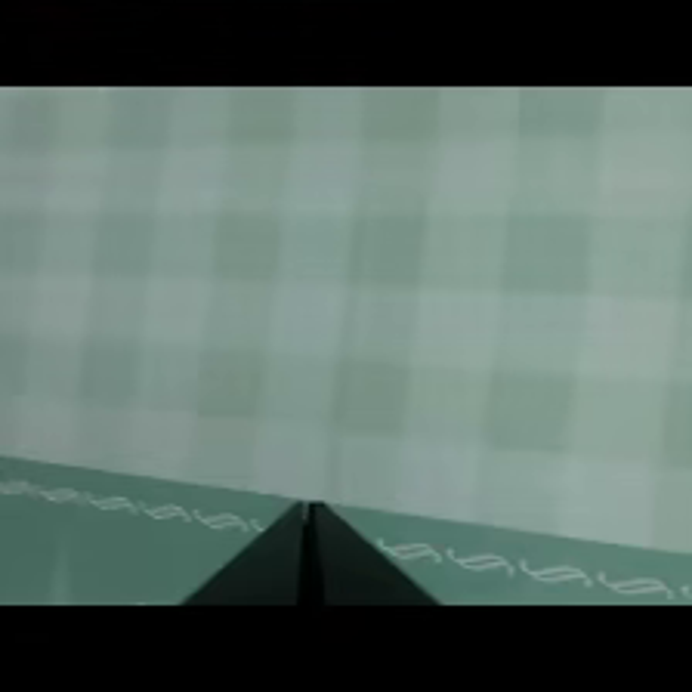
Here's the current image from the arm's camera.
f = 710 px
Operator: If I drew a straight line from the point at <671, 276> to the point at <66, 539>, how long would it be? [centimetres] Round it. Say it as you would aloud.
Robot: Thirty-five centimetres.
Operator: If I drew a straight line from the point at <91, 529> to the point at <146, 517>, how long would it be? [centimetres] Round it. Say it as you would aloud.
Robot: Four centimetres.
Operator: If I drew a straight line from the point at <637, 276> to the point at <310, 471>, how long would it be? [centimetres] Round it. Say it as you would aloud.
Robot: Nineteen centimetres.
Operator: Say the depth of the point at <480, 359>. [centimetres] Round it. Say it as you would aloud.
Robot: Thirty-five centimetres.
Operator: Tell me the distance from the viewpoint to the point at <91, 529>. [centimetres] Round it. Say it as you would aloud.
Robot: Forty-two centimetres.
Operator: If I'm looking through this camera, how far away is the point at <671, 276>? [centimetres] Round it. Say it as you would aloud.
Robot: Thirty-two centimetres.
